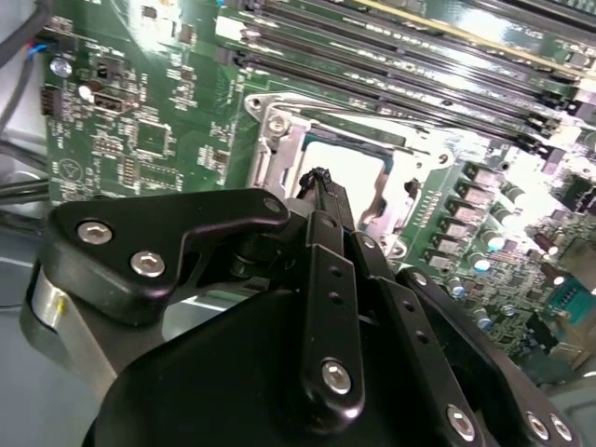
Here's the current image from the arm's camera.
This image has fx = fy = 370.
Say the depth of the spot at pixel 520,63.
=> That's 15.8 centimeters.
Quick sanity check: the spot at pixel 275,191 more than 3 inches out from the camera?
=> Yes.
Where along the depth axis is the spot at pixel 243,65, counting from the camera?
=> Close to 16.2 centimeters.
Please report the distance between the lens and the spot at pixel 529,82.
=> About 16.1 centimeters.
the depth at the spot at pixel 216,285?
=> 10.4 centimeters.
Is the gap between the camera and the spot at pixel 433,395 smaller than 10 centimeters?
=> Yes.
